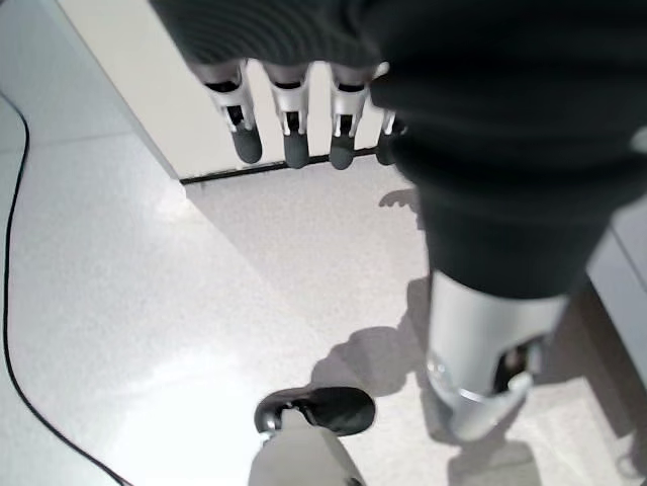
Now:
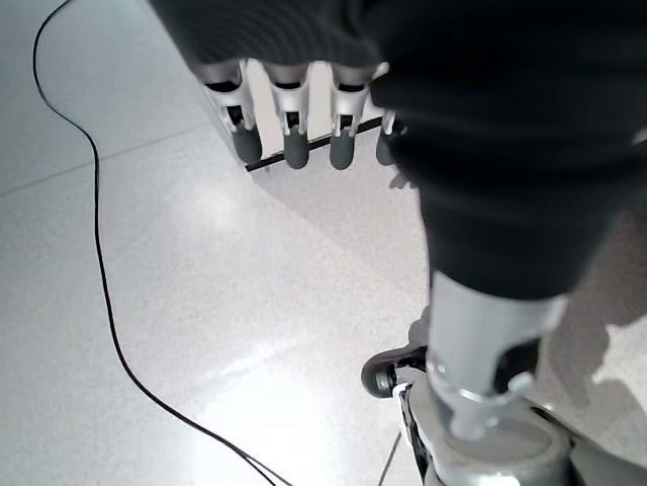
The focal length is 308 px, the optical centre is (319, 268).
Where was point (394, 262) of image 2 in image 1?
[310, 300]
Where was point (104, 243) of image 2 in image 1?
[15, 238]
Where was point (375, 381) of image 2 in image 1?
[262, 420]
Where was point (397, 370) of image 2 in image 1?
[284, 412]
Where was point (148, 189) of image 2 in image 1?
[73, 187]
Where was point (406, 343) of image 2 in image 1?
[306, 384]
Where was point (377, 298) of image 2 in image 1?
[287, 334]
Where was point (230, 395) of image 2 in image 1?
[116, 418]
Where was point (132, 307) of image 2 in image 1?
[30, 310]
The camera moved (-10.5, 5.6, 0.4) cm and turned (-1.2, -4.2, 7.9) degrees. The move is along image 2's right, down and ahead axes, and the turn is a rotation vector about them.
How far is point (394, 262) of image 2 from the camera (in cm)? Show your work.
Same point in image 1: (310, 300)
Lens distortion: small
Without the rotation = (310, 300) rotated by (1.2, 4.2, -7.9) degrees = (337, 293)
Parallax in x = 337 − 394 = -57 px
Pixels from centre = 337 − 319 = 18 px
Depth = (focal length × move right − pixels from centre × move ahead) / parallax = (308 × (-10.5) − 18 × 0.4) / (-57) = (-3234 − 7.2) / (-57) = -3241.2 / (-57) = 56.9 cm
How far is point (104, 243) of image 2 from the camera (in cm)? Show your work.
Same point in image 1: (15, 238)
Lens distortion: small
Without the rotation = (15, 238) rotated by (1.2, 4.2, -7.9) degrees = (55, 272)
Parallax in x = 55 − 104 = -49 px
Pixels from centre = 55 − 319 = -264 px
Depth = (focal length × move right − pixels from centre × move ahead) / parallax = (308 × (-10.5) − (-264) × 0.4) / (-49) = (-3234 − (-105.6)) / (-49) = -3128.4 / (-49) = 63.8 cm
